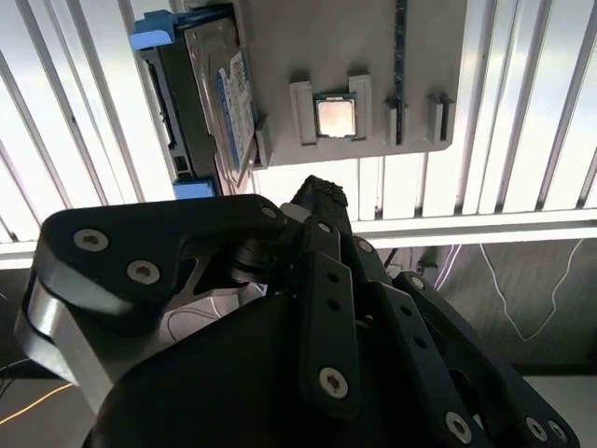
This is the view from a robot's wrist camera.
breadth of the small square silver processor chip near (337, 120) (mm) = 31
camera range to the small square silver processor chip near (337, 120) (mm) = 310
